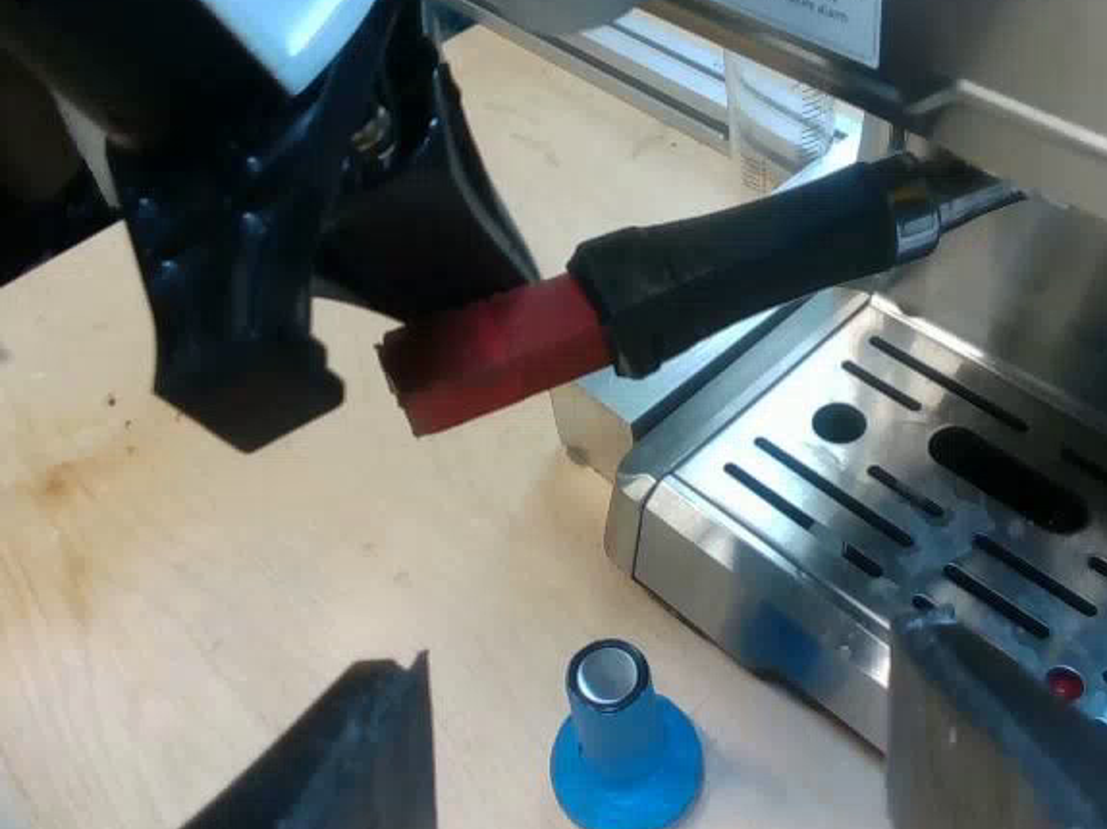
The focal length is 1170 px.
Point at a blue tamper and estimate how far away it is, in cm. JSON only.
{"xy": [627, 752], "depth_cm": 35.7}
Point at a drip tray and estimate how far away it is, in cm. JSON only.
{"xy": [893, 481], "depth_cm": 39.3}
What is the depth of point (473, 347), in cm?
25.2
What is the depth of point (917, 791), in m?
0.112
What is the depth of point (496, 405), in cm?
25.9
